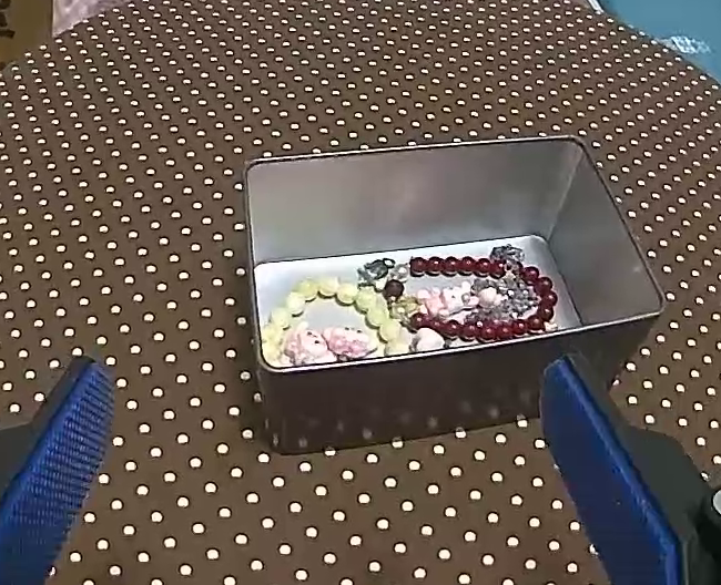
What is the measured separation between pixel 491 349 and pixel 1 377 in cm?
20.7

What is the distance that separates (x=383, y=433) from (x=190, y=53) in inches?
11.11

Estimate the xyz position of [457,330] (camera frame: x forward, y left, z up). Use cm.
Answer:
(29.4, -4.2, -1.7)

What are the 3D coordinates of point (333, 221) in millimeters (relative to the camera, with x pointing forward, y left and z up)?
(297, 12, 31)

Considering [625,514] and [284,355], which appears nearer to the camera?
[625,514]

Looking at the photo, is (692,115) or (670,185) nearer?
(670,185)

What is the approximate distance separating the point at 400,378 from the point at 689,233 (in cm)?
21.2

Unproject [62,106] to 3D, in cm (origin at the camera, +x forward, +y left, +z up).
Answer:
(37.7, 18.1, 10.9)

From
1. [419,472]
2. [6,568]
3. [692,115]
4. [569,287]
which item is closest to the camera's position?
[6,568]

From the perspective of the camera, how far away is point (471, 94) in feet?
1.311

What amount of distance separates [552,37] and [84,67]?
32.1cm

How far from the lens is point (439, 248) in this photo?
32.2 centimetres

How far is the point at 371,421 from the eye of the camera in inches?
9.74

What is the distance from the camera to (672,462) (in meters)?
0.088

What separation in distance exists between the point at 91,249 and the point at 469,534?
21.6cm

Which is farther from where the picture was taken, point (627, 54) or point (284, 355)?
point (627, 54)

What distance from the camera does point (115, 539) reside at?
23.8 cm

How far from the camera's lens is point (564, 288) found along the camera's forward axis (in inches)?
12.39

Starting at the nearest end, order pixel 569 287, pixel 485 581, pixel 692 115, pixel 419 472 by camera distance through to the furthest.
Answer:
pixel 485 581
pixel 419 472
pixel 569 287
pixel 692 115

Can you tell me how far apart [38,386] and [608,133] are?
1.110 ft

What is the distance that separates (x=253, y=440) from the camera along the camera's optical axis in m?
0.268

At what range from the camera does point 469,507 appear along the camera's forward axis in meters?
0.256

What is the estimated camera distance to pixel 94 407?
108 millimetres
